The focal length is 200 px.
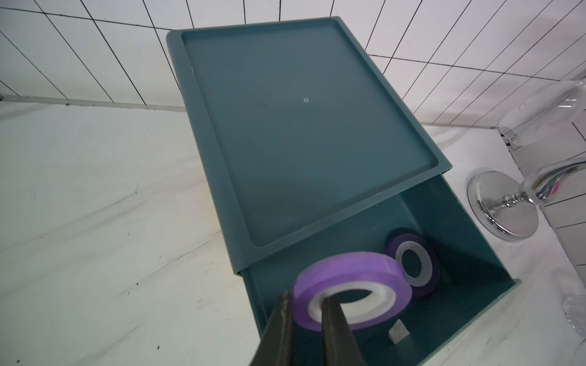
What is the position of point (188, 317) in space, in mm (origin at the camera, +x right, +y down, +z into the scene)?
(-155, 171, 281)

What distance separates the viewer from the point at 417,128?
18.1cm

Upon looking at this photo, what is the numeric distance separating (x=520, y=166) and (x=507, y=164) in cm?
7.9

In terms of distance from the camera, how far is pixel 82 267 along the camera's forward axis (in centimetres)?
28.2

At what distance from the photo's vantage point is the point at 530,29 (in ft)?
1.182

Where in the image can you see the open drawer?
(469,234)

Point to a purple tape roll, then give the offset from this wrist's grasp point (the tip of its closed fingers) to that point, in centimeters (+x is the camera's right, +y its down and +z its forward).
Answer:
(348, 269), offset (1.8, -2.0, -1.7)

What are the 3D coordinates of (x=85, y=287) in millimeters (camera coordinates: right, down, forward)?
(-290, 129, 274)

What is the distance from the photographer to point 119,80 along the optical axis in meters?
0.373

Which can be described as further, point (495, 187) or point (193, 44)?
point (495, 187)

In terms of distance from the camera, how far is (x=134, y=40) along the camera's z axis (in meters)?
0.322

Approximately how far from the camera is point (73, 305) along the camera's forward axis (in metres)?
0.265

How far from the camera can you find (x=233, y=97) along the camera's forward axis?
0.539 ft

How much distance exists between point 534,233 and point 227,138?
0.644 metres

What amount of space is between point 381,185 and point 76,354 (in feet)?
1.297

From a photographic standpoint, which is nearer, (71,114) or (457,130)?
(71,114)

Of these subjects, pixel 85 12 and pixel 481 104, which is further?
pixel 481 104

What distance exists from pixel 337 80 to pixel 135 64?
1.216ft

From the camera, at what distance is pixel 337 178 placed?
0.151 metres
